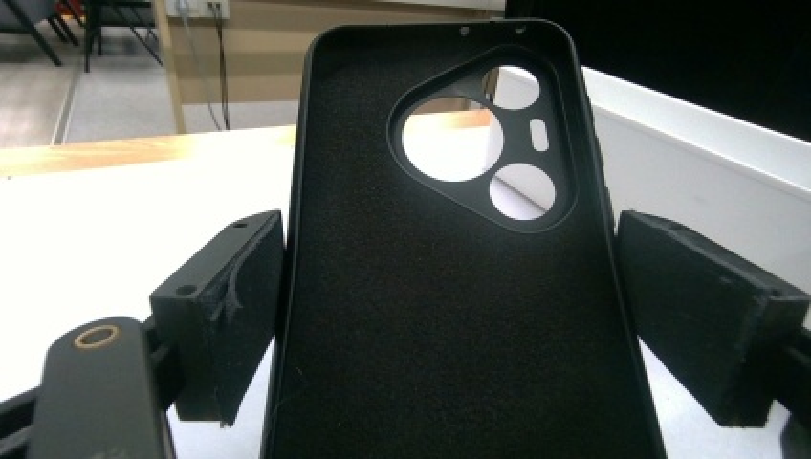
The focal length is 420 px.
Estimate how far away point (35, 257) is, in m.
0.227
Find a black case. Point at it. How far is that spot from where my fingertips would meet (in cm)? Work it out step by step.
Where the fingertips would meet: pixel (443, 253), depth: about 11.2 cm
Black case: pixel (458, 349), depth: about 8.1 cm
Forward = object depth - fingertip depth = 8.1 - 11.2 = -3.1 cm
Right of the fingertips: about 0.0 cm
Down from the fingertips: about 1.7 cm
Distance = sqrt(forward^2 + right^2 + down^2) = sqrt((-3.1)^2 + 0.0^2 + 1.7^2) = 3.5 cm
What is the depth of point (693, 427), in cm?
18.8
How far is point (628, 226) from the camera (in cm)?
8.2
